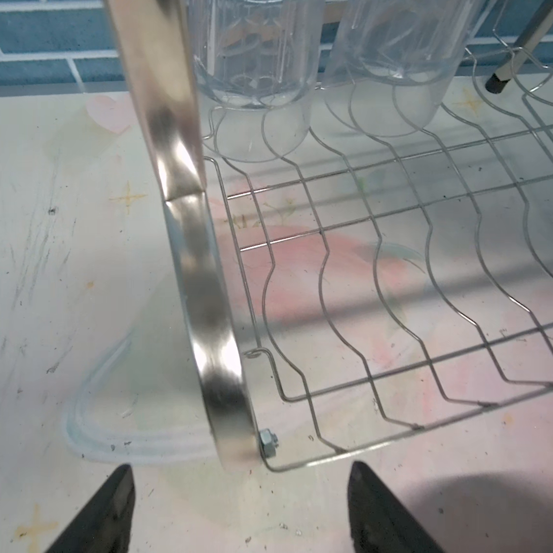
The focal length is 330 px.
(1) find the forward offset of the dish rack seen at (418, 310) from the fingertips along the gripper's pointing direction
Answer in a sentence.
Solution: Along the tool axis, the dish rack seen at (418, 310) sits beyond the tool tip by 14.1cm.
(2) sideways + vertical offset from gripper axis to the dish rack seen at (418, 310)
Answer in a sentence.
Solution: The in-plane displacement from the gripper axis to the dish rack seen at (418, 310) amounts to 13.2cm to the right and 3.2cm down.
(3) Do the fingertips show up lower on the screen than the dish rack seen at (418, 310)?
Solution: Yes.
